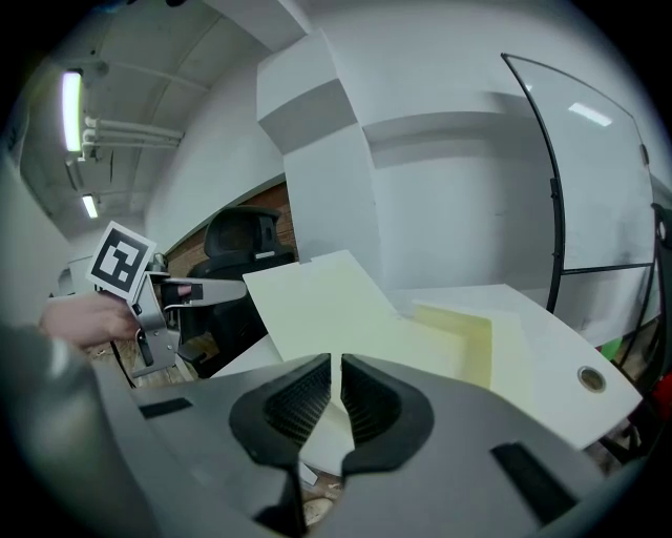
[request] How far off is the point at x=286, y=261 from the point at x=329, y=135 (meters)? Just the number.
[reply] 0.598
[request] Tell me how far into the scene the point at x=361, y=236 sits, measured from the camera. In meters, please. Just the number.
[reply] 0.627
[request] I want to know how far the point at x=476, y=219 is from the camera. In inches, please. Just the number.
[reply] 22.3
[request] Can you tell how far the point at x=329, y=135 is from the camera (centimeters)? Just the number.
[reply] 55.9
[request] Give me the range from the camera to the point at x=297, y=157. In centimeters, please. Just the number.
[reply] 63.7
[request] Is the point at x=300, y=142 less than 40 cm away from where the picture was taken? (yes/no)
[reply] no
